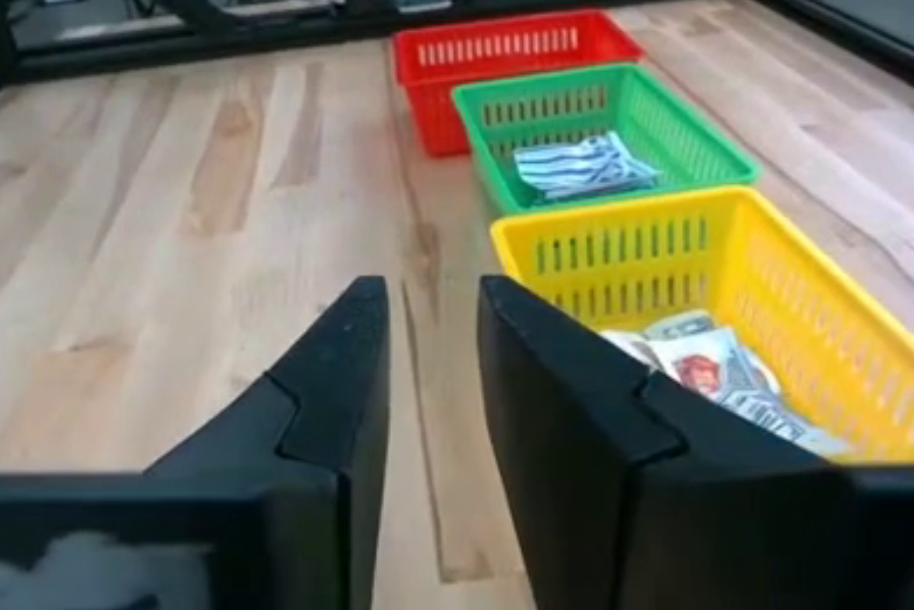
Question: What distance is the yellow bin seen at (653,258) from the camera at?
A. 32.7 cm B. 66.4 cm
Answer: A.

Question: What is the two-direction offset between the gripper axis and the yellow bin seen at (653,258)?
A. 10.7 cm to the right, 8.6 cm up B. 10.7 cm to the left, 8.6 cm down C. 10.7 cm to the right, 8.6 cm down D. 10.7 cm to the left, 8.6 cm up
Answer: C.

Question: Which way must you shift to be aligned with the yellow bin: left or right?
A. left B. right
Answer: B.

